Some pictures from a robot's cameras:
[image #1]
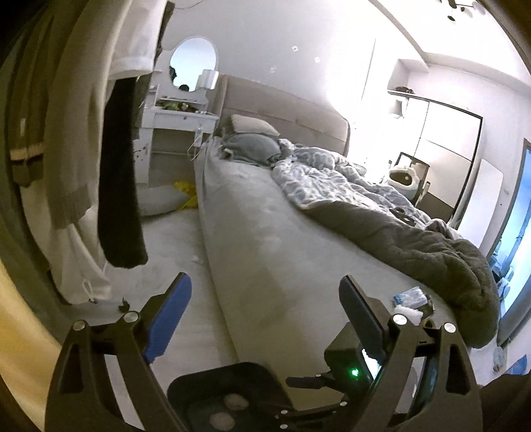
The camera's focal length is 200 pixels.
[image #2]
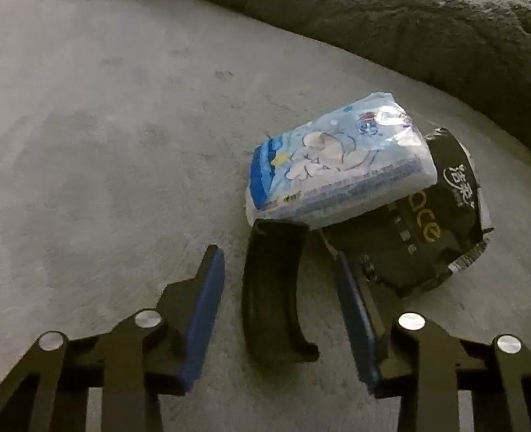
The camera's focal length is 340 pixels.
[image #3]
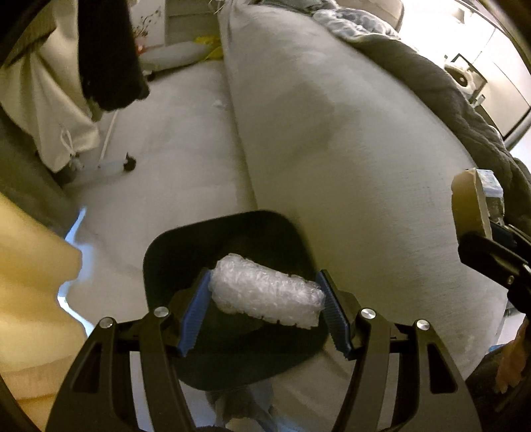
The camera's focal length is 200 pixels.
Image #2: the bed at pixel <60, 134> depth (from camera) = 156 mm.
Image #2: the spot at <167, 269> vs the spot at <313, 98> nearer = The spot at <167, 269>.
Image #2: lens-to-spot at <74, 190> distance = 139 mm.
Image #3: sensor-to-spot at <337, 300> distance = 86 mm.
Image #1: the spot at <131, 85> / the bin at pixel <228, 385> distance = 653 mm.
